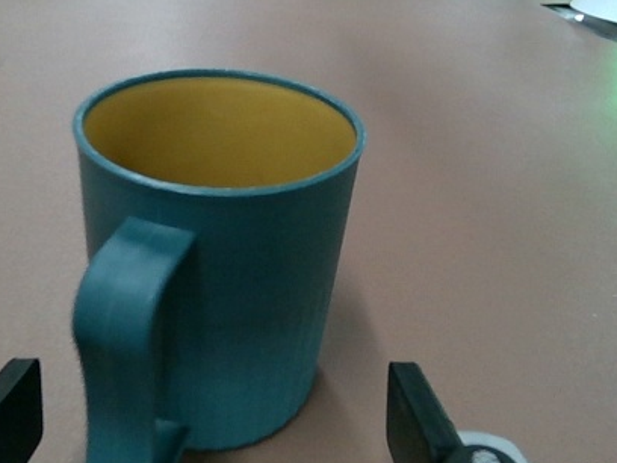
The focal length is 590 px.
Depth-wise, of the cup at (217, 173) and the handle, the nearer is the handle.
Based on the photo, the length of the cup at (217, 173) is estimated at 11.7 centimetres.
